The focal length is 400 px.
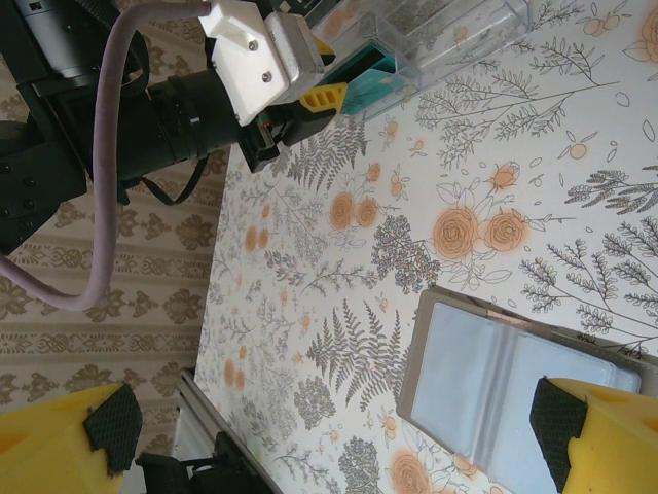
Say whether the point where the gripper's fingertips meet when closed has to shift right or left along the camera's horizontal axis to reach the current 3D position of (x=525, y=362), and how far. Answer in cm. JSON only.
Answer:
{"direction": "right", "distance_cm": 11.5}

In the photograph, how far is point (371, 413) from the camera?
352 millimetres

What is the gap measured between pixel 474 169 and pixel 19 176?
29.5 cm

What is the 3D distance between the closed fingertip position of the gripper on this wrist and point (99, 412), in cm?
4.9

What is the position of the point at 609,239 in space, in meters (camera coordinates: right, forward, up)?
(0.154, 0.221, 0.004)

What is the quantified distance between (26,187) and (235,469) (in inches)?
16.56

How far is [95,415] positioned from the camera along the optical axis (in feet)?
0.25

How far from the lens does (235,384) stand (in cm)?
57.6

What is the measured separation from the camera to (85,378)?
0.67 m

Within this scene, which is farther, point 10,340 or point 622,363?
point 10,340

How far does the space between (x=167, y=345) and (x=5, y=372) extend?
23.7cm

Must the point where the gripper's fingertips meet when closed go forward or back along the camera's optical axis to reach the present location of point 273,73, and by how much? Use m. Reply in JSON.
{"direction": "forward", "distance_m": 0.141}

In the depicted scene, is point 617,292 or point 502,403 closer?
point 617,292

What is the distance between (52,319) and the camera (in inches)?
25.05

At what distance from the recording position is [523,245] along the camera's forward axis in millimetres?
261

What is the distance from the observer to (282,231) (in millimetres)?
522

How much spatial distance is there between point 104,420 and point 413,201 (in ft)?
0.97

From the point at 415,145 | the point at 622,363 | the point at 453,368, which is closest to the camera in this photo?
the point at 622,363

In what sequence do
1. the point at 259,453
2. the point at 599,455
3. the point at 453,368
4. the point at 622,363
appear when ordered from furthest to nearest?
the point at 259,453, the point at 453,368, the point at 622,363, the point at 599,455

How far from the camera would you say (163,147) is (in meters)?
0.27

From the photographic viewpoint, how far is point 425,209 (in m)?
0.33

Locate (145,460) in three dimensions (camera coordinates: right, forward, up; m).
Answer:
(-0.209, 0.444, -0.239)

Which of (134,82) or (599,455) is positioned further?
(134,82)

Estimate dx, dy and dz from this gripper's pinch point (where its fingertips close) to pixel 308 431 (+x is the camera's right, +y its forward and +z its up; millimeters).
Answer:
(-26, 329, -160)

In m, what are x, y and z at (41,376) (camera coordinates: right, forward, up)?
(-0.465, 0.635, -0.207)

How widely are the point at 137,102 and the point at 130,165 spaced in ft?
0.13

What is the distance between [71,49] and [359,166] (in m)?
0.26
